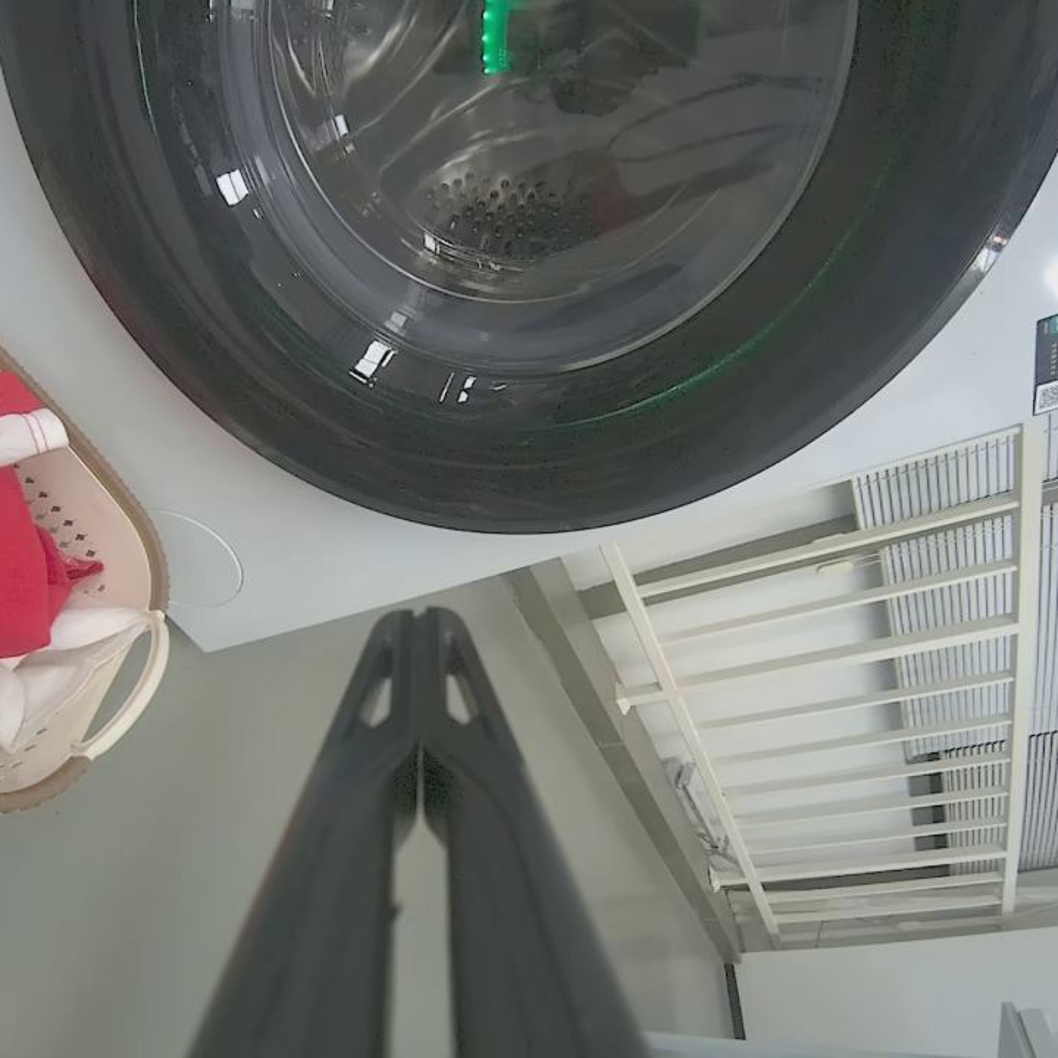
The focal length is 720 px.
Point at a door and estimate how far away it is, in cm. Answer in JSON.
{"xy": [124, 294], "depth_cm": 39.1}
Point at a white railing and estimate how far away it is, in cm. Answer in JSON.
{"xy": [872, 663], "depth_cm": 179.1}
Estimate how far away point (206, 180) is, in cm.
36.7
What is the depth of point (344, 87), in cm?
38.4
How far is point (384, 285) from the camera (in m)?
0.435
